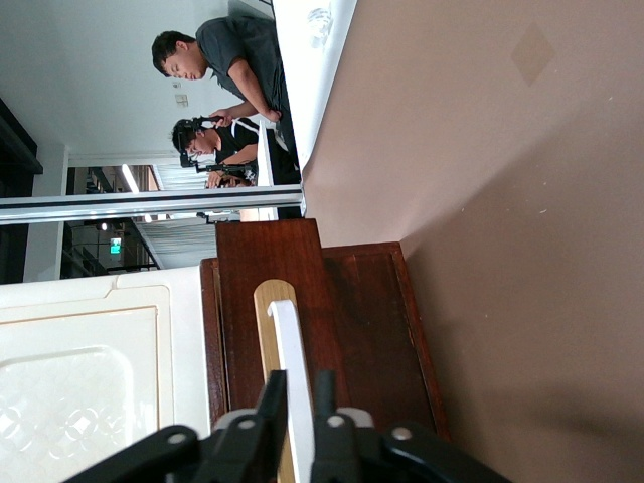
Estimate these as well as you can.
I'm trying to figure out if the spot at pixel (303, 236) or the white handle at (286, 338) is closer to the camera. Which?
The white handle at (286, 338)

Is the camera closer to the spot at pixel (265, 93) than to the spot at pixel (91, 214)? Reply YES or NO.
NO

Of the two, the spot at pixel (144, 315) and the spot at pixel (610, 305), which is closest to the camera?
The spot at pixel (610, 305)

